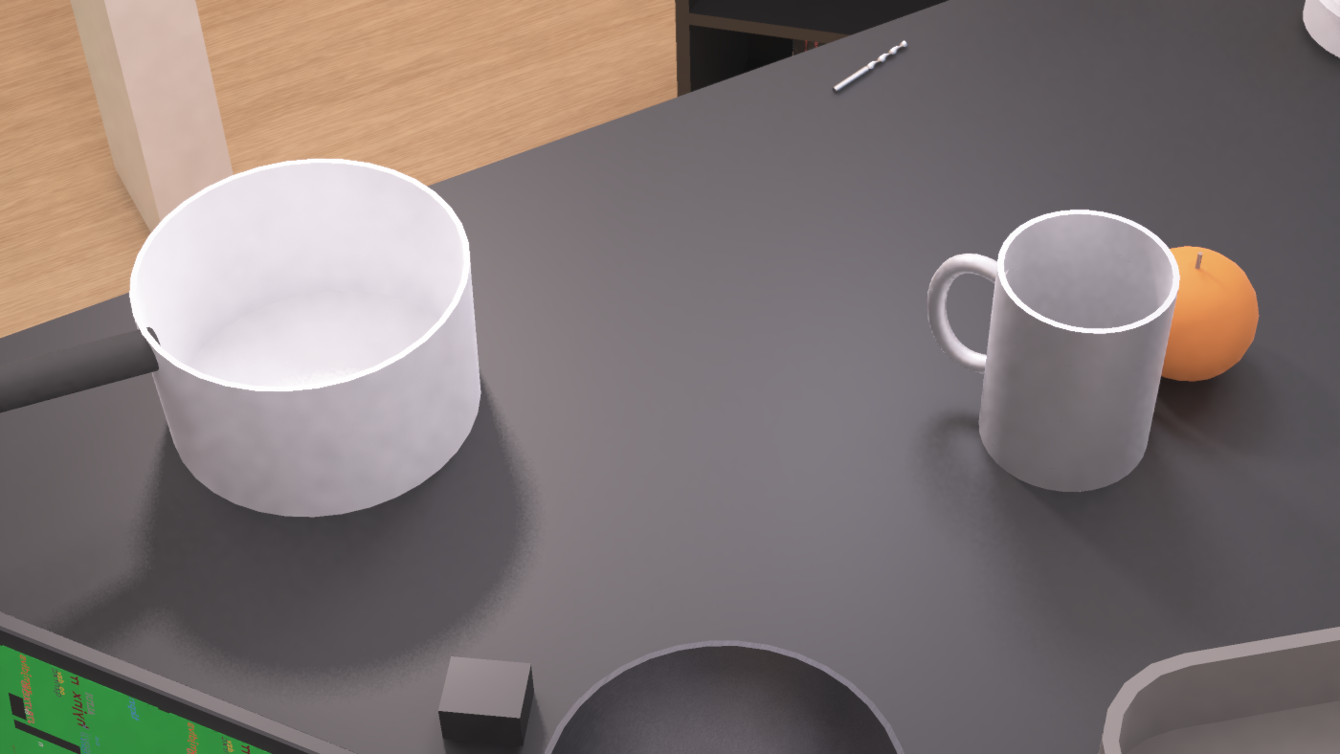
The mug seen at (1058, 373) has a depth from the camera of 105.2 cm.
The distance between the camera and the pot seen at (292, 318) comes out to 120.4 cm.
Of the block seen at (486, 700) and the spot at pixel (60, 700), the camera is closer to the spot at pixel (60, 700).
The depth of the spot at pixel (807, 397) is 115.9 cm.
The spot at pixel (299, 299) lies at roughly 121.4 cm from the camera.
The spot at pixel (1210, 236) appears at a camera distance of 123.9 cm.
